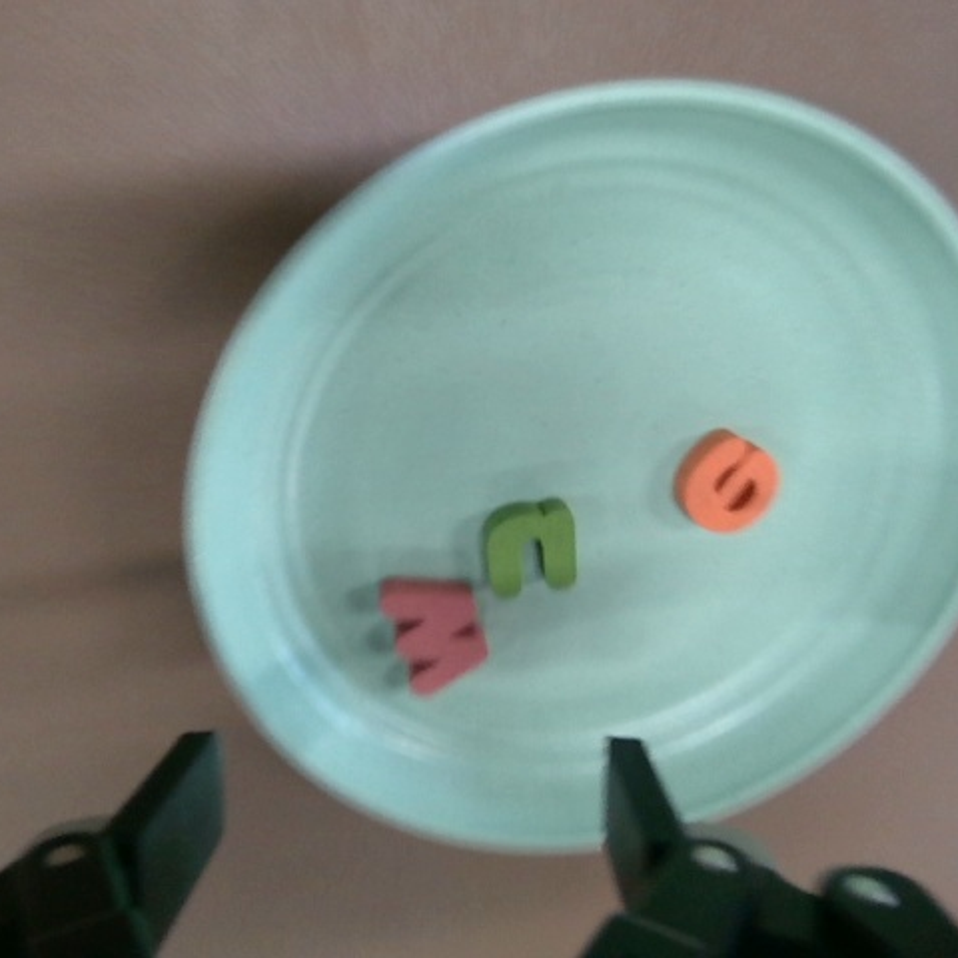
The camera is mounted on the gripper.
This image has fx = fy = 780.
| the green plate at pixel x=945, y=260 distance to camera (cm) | 16.9 |
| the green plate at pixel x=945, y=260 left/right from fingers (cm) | 11.6 to the right |
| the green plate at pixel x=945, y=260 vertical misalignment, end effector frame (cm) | 10.7 up |
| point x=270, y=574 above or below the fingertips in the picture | above |
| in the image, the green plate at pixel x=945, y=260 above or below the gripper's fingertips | above |
